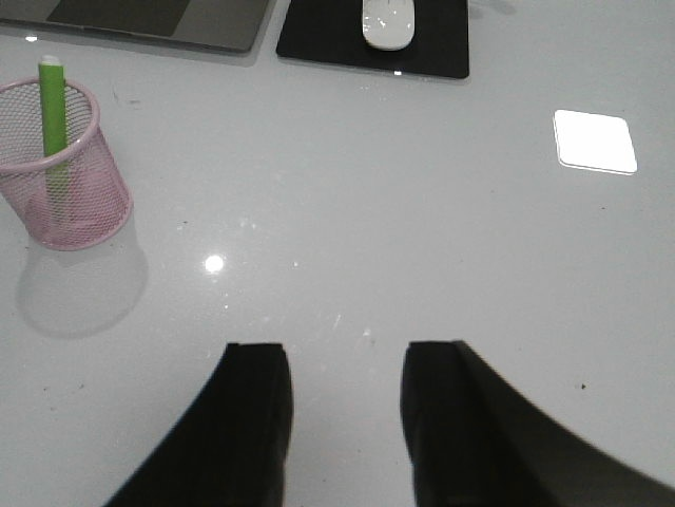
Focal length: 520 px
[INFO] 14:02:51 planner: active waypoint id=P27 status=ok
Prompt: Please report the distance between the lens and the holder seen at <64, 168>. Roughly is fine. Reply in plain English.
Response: The photo places the holder seen at <64, 168> at a depth of 35 centimetres.

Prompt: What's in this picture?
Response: A light, glossy tabletop with a pink mesh cup holding a green stick-like item, a white mouse on a black pad, a small white square, and two dark gripper fingers in front.

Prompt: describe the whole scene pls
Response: The view looks down on a shiny pale surface with some small specks and light reflections. A pink mesh cup with a green item in it stands on the left, a white mouse on a black pad and part of a dark gray object are at the top, and a white square with rounded corners lies on the right. Two black gripper fingers reach in from the bottom edge.

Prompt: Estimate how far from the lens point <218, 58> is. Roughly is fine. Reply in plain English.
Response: The distance between the lens and point <218, 58> is 55 centimetres.

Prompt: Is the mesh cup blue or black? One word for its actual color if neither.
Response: Pink

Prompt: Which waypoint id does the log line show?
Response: The active waypoint id is P27.

